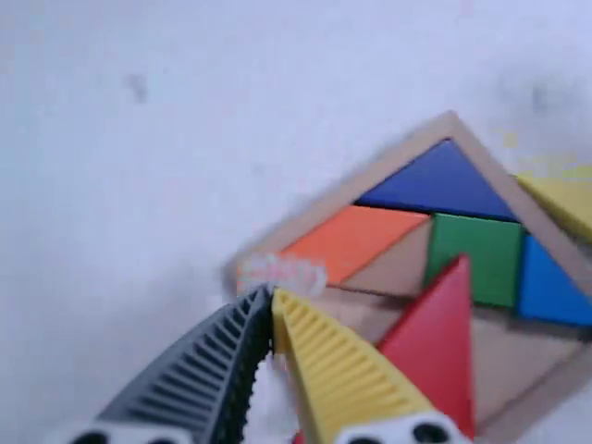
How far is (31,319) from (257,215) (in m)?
0.11

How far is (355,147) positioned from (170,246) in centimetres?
9.6

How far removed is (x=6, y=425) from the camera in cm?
17.9

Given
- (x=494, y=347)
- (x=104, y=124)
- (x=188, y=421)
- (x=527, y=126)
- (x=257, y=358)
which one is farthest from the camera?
(x=104, y=124)

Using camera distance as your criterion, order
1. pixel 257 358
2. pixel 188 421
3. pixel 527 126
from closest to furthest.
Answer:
pixel 188 421, pixel 257 358, pixel 527 126

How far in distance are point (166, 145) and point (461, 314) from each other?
15.0 cm

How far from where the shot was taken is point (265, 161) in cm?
19.5

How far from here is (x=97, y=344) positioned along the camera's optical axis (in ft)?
0.60

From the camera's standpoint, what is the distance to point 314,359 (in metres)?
0.10

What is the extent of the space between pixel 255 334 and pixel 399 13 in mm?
172

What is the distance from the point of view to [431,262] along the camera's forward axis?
0.547ft

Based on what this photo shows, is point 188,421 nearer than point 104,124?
Yes

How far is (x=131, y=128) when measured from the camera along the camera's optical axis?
205 mm

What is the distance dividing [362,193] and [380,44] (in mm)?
79

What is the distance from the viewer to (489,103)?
0.19 metres

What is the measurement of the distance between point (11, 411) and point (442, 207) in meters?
0.20

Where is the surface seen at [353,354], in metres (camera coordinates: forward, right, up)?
(0.098, 0.014, -0.031)

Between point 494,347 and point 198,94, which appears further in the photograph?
point 198,94

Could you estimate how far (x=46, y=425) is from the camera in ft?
0.58

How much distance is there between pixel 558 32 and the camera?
7.66 inches

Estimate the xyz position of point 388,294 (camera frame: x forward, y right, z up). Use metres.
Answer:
(0.168, 0.037, -0.029)

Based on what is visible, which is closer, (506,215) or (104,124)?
(506,215)

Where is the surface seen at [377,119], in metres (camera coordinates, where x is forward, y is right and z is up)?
(0.194, 0.038, 0.047)
